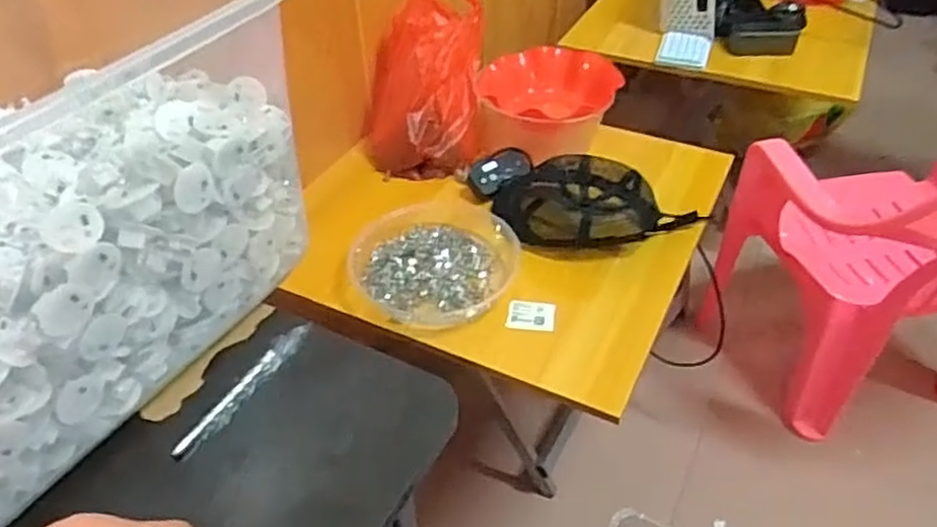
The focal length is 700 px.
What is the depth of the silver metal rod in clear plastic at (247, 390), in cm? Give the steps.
Edge pixels: (307, 324), (177, 460)
Real span ~ 14.2 cm
Span in pixels = sqrt((307 - 177)**2 + (460 - 324)**2) = 188 px
Distance from the camera = focal length * real span / span in pixels = 700 * 14.2 / 188 = 52.9 cm
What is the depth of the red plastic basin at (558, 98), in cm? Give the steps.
Edge pixels: (476, 84), (623, 84)
Real span ~ 25.1 cm
Span in pixels = 623 - 476 = 147 px
Distance from the camera = focal length * real span / span in pixels = 700 * 25.1 / 147 = 119.5 cm
